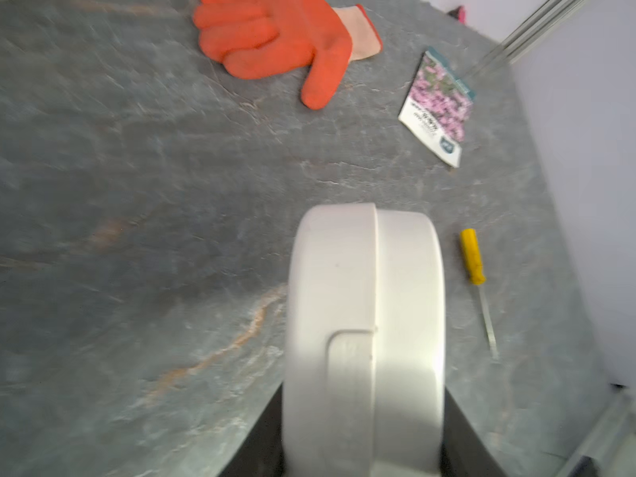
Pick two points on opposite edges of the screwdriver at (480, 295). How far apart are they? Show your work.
Physical size: about 16.5 cm
Endpoints: (466, 229), (495, 360)
Size in the image = sqrt((495 - 466)^2 + (360 - 229)^2) = 134 px
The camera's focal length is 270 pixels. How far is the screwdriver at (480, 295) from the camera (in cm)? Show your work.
Depth = focal length * physical size / size in the image = 270 * 16.5 / 134 = 33.2 cm
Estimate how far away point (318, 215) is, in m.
0.08
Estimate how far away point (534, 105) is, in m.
0.59
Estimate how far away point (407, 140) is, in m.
0.36
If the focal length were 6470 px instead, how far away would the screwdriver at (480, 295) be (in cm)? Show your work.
Depth = focal length * physical size / size in the image = 6470 * 16.5 / 134 = 796.7 cm
